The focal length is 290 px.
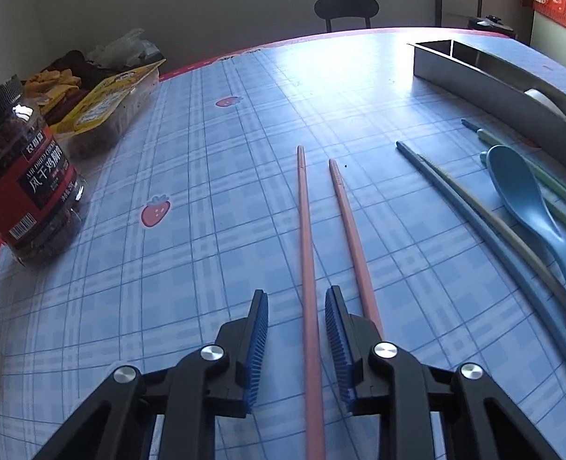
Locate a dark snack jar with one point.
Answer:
(15, 181)

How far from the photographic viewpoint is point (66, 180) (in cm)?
18.0

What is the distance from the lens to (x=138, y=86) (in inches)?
11.52

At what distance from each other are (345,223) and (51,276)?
22.2 cm

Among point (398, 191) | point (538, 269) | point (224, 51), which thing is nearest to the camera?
point (538, 269)

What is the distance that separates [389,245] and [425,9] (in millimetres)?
1549

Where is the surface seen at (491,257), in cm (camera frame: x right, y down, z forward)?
(11.3, 1.5, 12.6)

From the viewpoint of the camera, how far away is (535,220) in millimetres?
121

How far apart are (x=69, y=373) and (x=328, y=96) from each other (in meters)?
0.308

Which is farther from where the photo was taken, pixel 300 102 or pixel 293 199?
pixel 300 102

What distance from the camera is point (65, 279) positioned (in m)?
0.166

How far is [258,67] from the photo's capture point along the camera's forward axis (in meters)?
0.350

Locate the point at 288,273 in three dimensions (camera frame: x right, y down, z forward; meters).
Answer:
(0.003, 0.022, 0.143)

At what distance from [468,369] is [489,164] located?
5.59 inches

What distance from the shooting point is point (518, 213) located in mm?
127

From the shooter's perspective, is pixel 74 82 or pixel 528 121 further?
pixel 74 82

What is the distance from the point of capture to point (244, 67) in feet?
1.176

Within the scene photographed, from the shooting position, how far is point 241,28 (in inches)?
36.87

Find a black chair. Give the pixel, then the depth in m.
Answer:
(344,10), 0.832 m
